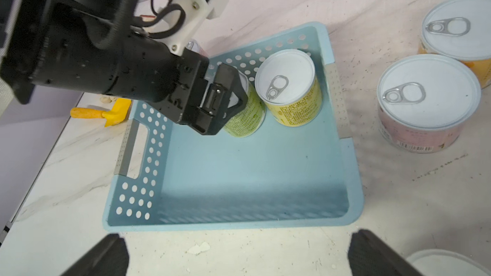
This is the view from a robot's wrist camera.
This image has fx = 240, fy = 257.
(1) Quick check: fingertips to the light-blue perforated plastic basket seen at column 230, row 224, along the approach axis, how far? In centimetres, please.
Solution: ~9.1 cm
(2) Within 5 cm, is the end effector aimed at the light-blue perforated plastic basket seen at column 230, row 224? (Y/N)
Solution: N
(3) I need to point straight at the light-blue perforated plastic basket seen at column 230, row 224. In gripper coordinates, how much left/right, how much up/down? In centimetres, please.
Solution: 0.6 cm left, 10.2 cm down
